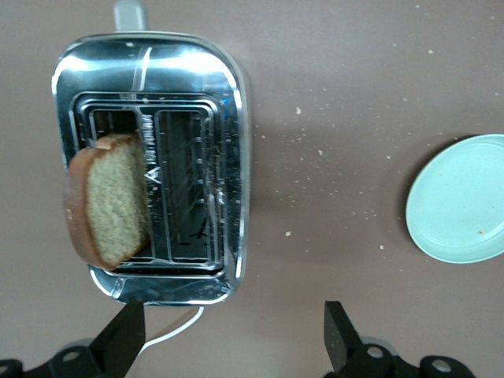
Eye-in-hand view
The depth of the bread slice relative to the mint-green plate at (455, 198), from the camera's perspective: closer.
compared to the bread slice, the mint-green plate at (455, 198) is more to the right in this shot.
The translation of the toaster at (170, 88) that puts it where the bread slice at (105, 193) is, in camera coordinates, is 5 centimeters left, 8 centimeters down and 1 centimeter forward.
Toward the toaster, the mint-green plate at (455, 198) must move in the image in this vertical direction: up.
